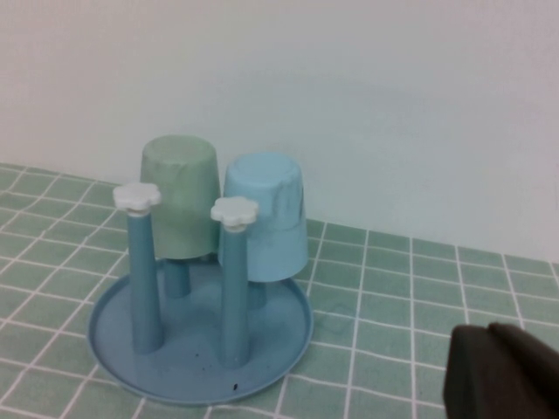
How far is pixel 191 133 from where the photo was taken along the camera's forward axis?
49.2 centimetres

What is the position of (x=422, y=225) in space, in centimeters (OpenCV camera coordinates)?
(13.5, 0.8, 47.9)

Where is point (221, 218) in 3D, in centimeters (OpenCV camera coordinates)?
(-2.9, 0.1, 29.8)

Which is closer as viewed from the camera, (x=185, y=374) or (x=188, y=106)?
(x=185, y=374)

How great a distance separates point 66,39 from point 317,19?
0.227 meters

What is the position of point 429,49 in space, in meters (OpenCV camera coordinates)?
(0.120, -0.129, 0.408)

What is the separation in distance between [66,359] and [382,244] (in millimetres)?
271

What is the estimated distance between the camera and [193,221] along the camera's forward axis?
347 millimetres

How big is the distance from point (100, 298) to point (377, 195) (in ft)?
0.824

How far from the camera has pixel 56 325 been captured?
36.7 centimetres

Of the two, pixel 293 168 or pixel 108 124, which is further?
pixel 108 124

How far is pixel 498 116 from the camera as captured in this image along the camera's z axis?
42.1 centimetres

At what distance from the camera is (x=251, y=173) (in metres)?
0.332

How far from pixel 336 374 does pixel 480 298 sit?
0.482ft

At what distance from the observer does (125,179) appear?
532mm

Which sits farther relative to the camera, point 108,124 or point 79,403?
point 108,124

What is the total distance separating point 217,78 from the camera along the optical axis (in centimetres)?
46.0

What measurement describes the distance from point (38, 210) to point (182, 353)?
224mm

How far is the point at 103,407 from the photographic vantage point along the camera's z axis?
31.5 cm

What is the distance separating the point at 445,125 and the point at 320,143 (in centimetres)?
10.4

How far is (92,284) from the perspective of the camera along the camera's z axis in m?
0.403
